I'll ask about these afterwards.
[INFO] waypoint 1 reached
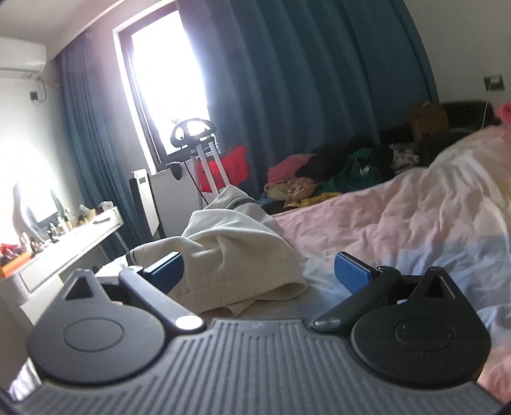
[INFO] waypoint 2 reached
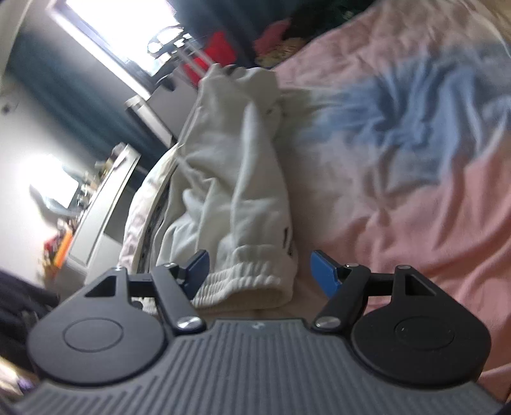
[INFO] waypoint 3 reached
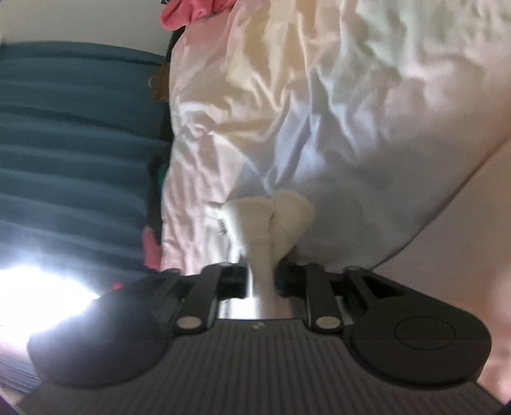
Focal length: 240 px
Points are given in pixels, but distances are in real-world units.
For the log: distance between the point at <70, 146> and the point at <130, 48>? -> approx. 2.7 feet
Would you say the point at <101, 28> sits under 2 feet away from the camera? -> no
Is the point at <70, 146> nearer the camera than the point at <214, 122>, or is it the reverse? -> the point at <214, 122>
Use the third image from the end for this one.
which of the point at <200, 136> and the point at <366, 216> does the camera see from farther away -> the point at <200, 136>
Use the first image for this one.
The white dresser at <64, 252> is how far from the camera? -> approx. 3.6 feet
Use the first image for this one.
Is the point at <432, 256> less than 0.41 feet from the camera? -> no
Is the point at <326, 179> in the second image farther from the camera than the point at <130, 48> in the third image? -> no
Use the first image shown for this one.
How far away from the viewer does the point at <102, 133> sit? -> approx. 5.4 feet
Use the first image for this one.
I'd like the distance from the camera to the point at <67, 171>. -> approx. 5.5 feet
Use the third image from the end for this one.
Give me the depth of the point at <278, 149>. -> approx. 5.1 feet
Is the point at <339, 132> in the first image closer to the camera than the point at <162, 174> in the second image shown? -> no
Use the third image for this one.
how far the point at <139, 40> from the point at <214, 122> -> approx. 5.0 feet
